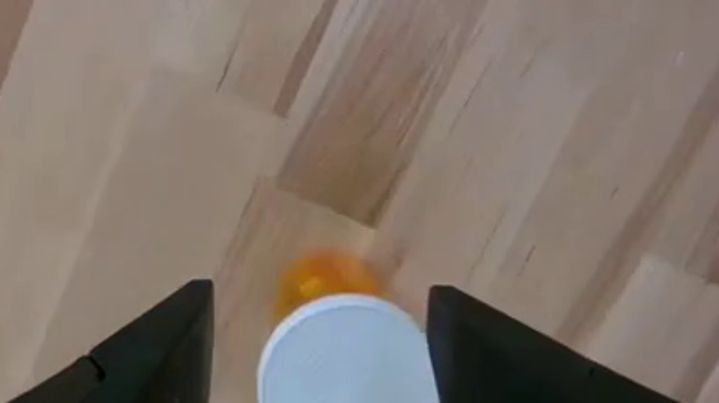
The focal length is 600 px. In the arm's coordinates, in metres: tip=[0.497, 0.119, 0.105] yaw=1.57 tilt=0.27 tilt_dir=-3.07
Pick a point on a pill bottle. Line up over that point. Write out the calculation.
Pill bottle: at (348, 378)
Going straight down, the gripper lands at: (312, 244)
Offset right in the image ≈ 0.006 m
Offset up in the image ≈ -0.024 m
Image right, in the arm's axes = (cos(yaw), sin(yaw)) = (cos(1.57), sin(1.57)) = (0.001, 1.000)
Image up, in the arm's axes = (-sin(yaw), cos(yaw)) = (-1.000, 0.001)
Move = offset right × image right + offset up × image up = 0.006 × (0.001, 1.000) + (-0.024) × (-1.000, 0.001) = (0.024, 0.006) m
New position = tip + move = (0.497, 0.119) + (0.024, 0.006) = (0.521, 0.125) m
Distance to move = √(0.024² + 0.006²) = 0.025 m
Already lined up (within 0.02 m)? 0.025 ≥ 0.02, so no
